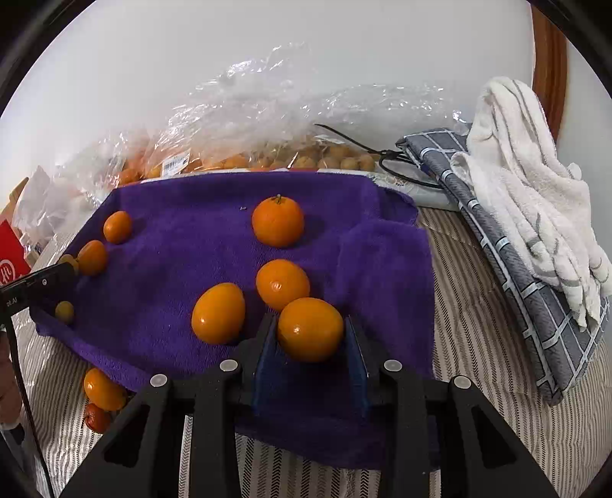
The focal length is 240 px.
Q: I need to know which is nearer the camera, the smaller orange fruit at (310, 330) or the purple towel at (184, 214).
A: smaller orange fruit
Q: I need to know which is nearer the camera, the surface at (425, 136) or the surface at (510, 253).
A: surface at (510, 253)
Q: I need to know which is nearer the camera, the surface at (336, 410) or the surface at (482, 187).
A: surface at (336, 410)
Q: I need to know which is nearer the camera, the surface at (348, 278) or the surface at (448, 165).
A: surface at (348, 278)
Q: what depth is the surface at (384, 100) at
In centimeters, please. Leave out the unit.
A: 20.3
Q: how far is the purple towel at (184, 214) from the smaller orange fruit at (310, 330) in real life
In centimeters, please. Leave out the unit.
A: 20.6
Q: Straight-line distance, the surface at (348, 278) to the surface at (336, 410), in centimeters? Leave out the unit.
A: 8.2
